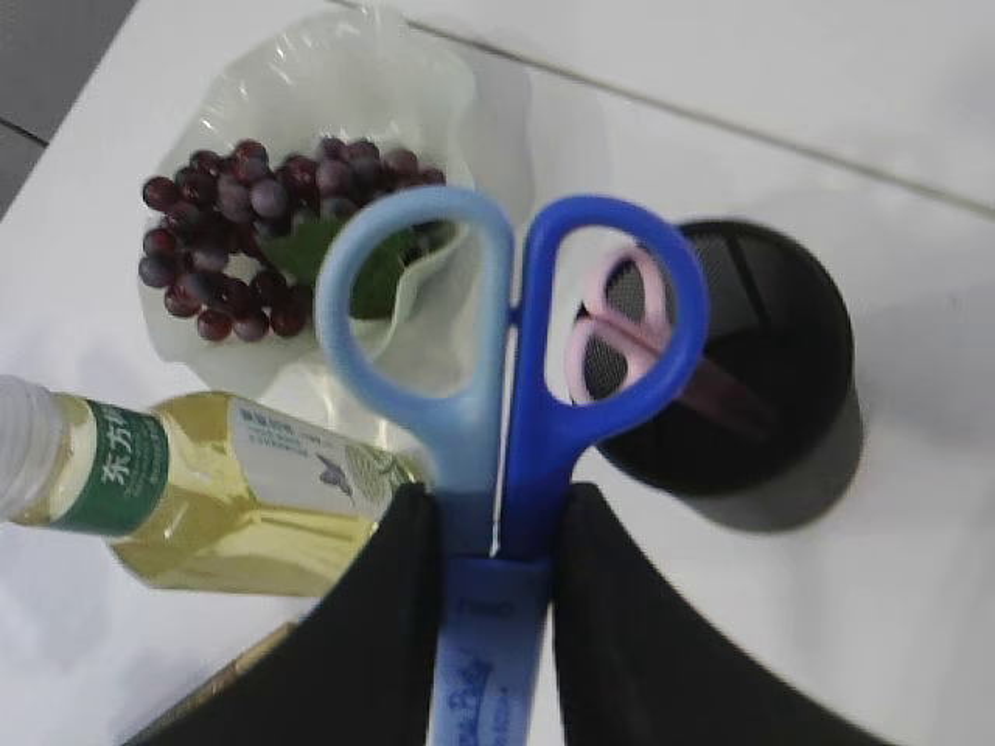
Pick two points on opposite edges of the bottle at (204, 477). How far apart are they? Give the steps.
True size ≈ 7.0 cm
Endpoints: (197, 587), (211, 392)
Size in pixels = √((211 - 197)² + (587 - 392)²) = 196 px
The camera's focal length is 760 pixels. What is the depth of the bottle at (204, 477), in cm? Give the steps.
Depth = focal length × true size / size in pixels = 760 × 7.0 / 196 = 27.1 cm
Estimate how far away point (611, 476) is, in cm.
33.4
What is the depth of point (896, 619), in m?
0.270
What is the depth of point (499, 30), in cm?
44.9
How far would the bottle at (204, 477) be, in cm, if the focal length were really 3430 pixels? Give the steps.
Depth = focal length × true size / size in pixels = 3430 × 7.0 / 196 = 122.5 cm
